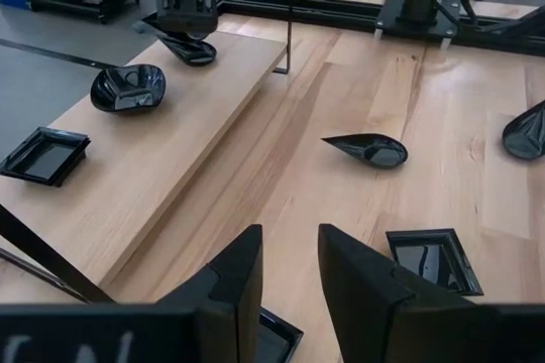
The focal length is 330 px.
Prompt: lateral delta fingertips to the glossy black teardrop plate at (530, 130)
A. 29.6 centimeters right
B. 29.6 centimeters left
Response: A. 29.6 centimeters right

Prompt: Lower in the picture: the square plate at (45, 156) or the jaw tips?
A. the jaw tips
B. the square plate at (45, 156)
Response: A. the jaw tips

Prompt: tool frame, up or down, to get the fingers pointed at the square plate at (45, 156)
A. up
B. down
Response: B. down

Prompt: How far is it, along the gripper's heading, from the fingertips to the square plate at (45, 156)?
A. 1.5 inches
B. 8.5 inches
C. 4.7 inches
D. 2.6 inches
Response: B. 8.5 inches

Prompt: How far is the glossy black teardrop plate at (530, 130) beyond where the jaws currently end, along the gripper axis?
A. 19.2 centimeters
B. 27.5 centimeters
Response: B. 27.5 centimeters

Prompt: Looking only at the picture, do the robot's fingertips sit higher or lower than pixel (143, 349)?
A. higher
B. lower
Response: A. higher

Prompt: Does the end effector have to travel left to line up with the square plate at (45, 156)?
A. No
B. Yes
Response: B. Yes

